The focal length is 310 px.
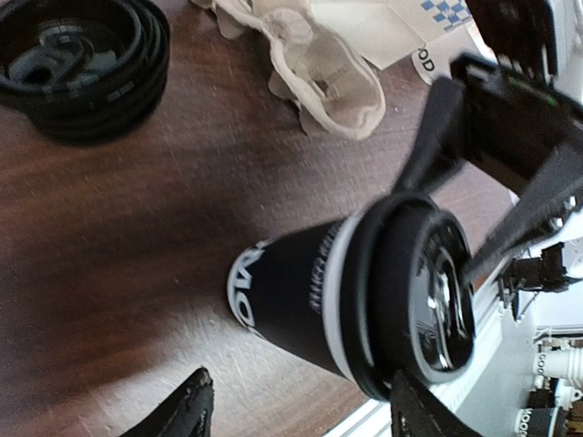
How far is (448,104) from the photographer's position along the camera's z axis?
0.132 metres

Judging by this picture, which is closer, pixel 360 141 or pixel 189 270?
pixel 189 270

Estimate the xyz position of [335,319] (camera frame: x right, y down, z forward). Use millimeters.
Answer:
(12, 31, 101)

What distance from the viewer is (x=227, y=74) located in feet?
0.703

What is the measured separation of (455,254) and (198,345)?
15.1 cm

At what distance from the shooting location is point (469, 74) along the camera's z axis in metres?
0.134

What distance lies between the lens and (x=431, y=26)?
264 millimetres

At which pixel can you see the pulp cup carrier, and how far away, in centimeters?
(319, 64), 25.4 centimeters

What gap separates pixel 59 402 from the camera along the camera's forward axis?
0.114 metres

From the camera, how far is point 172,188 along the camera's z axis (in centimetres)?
17.8

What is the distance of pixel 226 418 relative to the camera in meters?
0.170

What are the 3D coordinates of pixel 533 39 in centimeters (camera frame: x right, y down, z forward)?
(7.8, -6.3, 6.8)

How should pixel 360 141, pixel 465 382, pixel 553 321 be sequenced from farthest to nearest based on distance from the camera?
1. pixel 553 321
2. pixel 465 382
3. pixel 360 141

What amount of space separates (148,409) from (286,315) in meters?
0.109

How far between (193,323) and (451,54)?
46.3cm

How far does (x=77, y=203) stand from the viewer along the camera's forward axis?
14.2cm

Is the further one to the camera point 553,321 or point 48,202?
point 553,321

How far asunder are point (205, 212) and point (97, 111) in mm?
94
